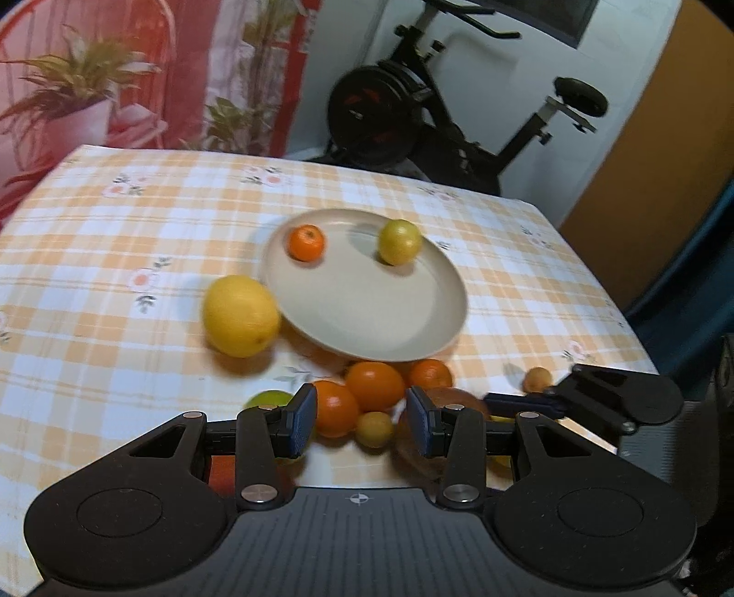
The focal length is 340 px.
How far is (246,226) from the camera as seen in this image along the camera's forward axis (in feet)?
1.133

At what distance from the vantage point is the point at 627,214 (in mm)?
660

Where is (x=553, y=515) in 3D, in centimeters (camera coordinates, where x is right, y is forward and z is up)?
(3.7, 4.9, -3.9)

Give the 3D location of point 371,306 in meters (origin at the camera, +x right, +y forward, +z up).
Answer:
(0.011, 0.314, 0.004)

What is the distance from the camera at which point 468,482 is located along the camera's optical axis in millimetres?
62

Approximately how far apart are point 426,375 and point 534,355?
0.165 m

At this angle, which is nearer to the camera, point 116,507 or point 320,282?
point 116,507

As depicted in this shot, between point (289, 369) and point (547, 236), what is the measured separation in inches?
20.78

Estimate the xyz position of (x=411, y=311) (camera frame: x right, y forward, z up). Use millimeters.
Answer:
(49, 322, -1)

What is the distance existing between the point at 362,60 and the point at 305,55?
0.748 m

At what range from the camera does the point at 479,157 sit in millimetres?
1109

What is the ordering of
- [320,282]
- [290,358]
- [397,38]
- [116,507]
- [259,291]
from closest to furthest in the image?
[116,507], [259,291], [290,358], [320,282], [397,38]

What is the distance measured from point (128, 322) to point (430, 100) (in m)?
1.285

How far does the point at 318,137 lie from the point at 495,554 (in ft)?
5.802

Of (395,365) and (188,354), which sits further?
(395,365)

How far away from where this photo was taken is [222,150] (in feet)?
2.576

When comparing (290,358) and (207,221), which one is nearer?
(290,358)

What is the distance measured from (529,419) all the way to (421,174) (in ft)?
5.123

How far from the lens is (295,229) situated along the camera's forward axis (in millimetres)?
314

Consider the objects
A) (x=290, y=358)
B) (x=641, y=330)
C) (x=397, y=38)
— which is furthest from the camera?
(x=397, y=38)

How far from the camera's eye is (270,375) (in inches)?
9.66

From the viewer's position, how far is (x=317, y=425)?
20.8 cm

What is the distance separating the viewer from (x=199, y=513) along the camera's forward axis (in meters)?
0.051
